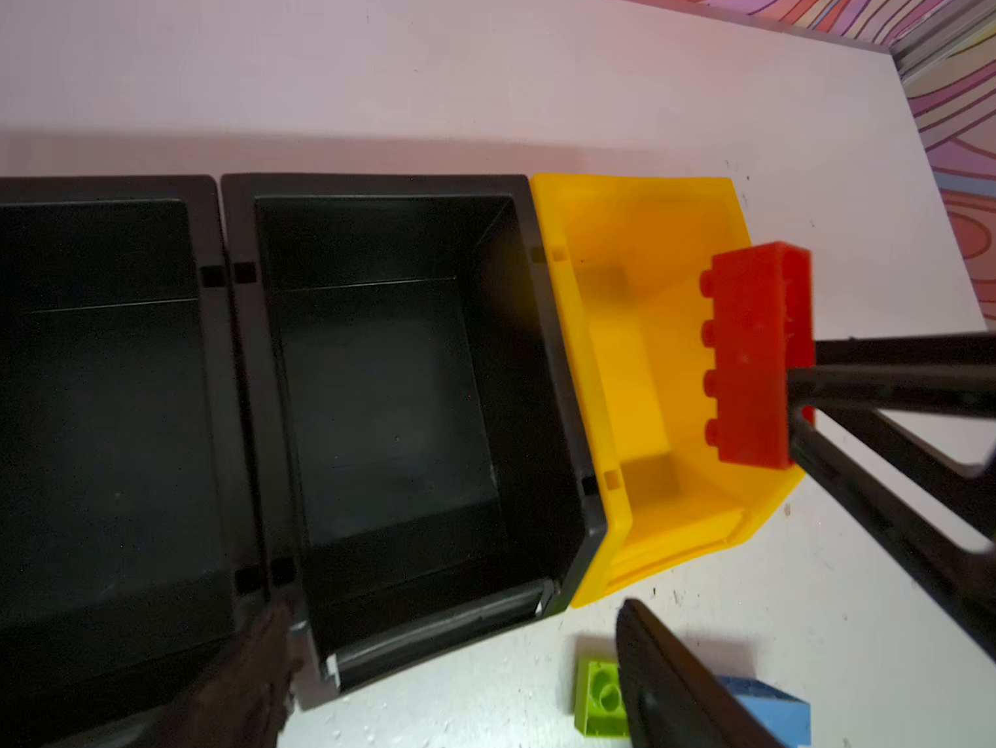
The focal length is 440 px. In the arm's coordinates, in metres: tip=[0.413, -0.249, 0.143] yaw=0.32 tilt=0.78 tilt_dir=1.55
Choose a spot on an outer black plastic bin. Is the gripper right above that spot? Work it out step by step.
Outer black plastic bin: at (25, 189)
Where the gripper would land: (365, 560)
Gap right in the picture ~ -0.117 m
Gap up in the picture ~ 0.110 m
Picture right, in the arm's axes = (cos(yaw), sin(yaw)) = (cos(0.32), sin(0.32)) = (0.949, 0.315)
Picture up, in the arm's axes = (-sin(yaw), cos(yaw)) = (-0.315, 0.949)
Move = gap right * picture right + gap up * picture up = -0.117 * (0.949, 0.315) + 0.110 * (-0.315, 0.949) = (-0.146, 0.068) m
Target = tip + move = (0.413, -0.249) + (-0.146, 0.068) = (0.267, -0.181) m
Length of the move = sqrt((-0.146)**2 + 0.068**2) = 0.161 m
Lined up (within 0.02 m)? 0.161 >= 0.02, so no
